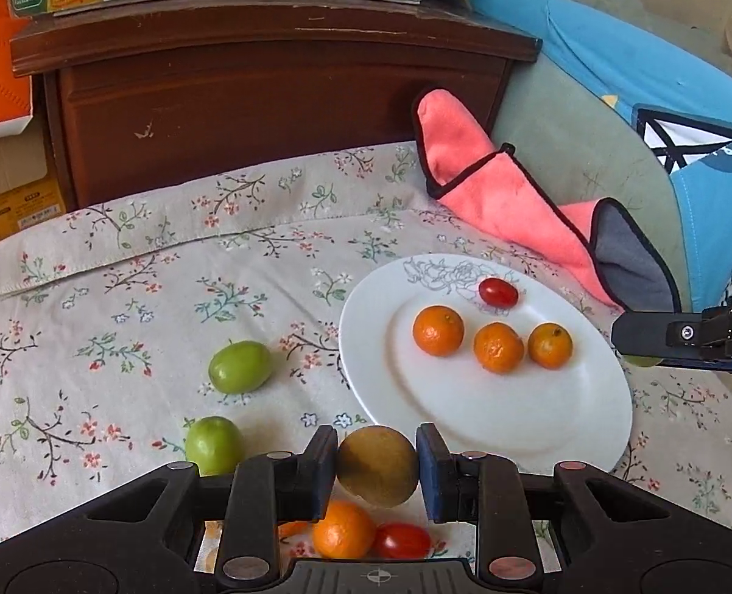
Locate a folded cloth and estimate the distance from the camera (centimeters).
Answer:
[502,191], 44.4 centimeters

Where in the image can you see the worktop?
[106,295]

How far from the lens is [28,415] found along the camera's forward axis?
20.8 centimetres

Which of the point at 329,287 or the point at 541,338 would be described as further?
the point at 329,287

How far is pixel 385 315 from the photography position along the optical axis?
304 mm

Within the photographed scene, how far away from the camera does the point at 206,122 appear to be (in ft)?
1.104

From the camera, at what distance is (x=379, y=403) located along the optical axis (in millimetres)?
244

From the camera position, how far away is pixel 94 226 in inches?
11.84

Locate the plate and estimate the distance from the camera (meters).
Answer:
(502, 428), 0.255 meters

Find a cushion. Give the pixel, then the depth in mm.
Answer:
(703, 148), 312 mm

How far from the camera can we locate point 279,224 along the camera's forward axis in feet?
1.263

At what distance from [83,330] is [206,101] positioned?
197mm

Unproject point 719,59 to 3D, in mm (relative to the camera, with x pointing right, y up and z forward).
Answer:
(1165, 827, 1020)

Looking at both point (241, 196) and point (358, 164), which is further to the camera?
point (358, 164)

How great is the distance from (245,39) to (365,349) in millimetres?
242

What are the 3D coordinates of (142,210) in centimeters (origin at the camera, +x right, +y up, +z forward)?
(-17.1, 6.8, 31.6)

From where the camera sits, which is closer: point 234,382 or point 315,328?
point 234,382

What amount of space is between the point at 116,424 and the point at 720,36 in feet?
6.570

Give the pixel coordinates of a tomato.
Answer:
[498, 292]

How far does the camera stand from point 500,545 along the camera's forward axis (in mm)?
64

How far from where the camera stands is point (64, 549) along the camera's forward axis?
54 millimetres

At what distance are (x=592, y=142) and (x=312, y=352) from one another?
364 millimetres

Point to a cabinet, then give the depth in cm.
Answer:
(271, 107), 35.7 cm
